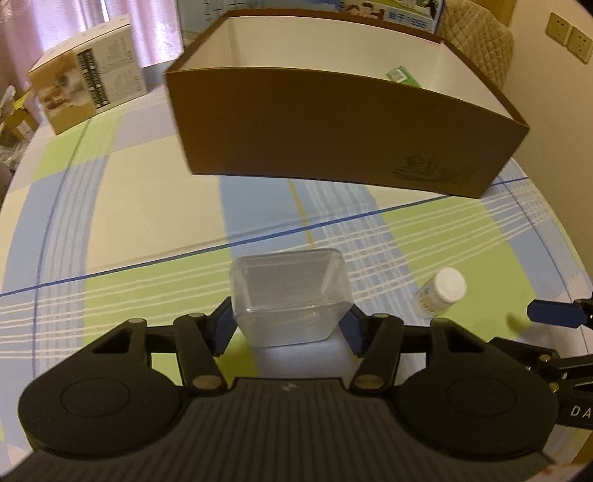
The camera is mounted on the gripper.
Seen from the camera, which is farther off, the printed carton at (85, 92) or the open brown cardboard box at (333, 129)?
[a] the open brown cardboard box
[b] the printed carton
[b] the printed carton
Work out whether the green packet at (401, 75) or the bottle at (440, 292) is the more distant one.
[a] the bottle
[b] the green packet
[b] the green packet
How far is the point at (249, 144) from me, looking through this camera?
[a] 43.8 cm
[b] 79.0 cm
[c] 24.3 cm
[c] 24.3 cm
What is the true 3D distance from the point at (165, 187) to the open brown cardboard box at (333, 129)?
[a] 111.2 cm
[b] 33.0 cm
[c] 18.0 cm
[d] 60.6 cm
[c] 18.0 cm
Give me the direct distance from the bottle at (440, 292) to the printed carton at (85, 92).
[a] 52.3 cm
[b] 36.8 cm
[a] 52.3 cm
